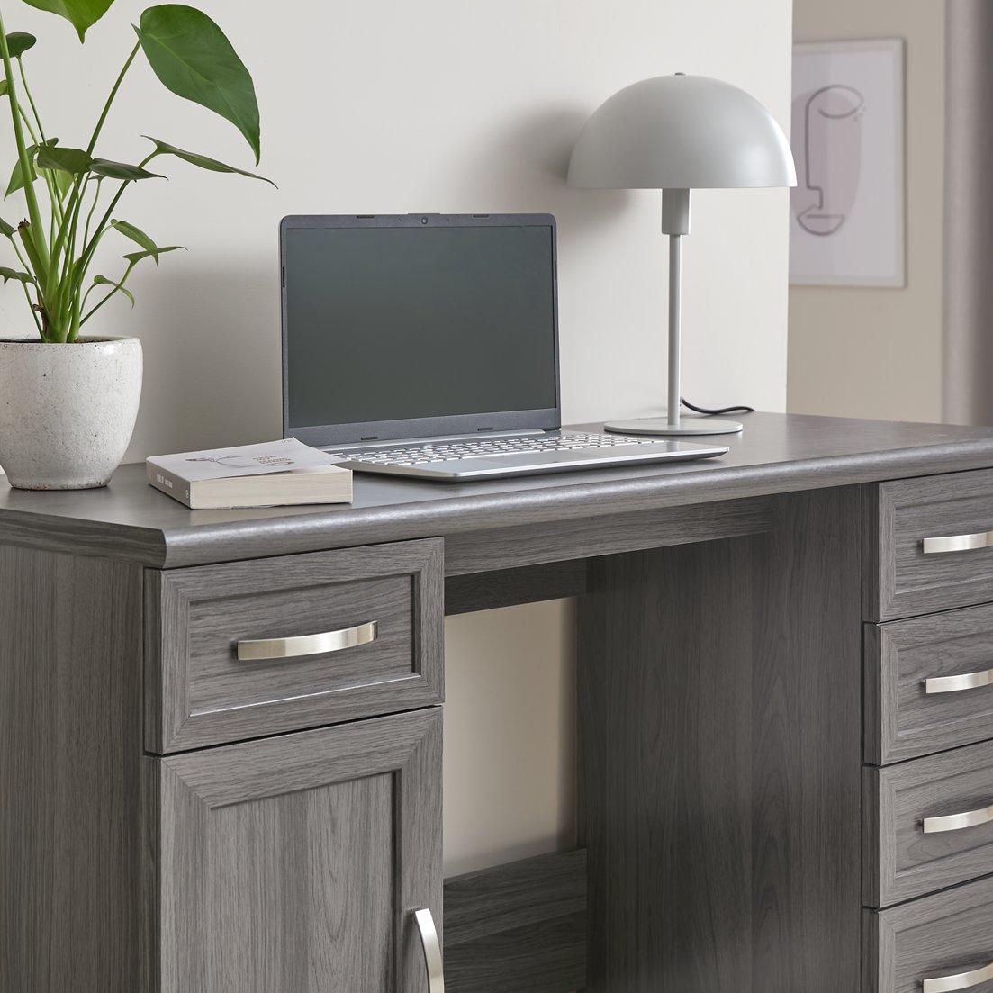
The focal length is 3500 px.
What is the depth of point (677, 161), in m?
3.49
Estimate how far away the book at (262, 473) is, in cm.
292.0
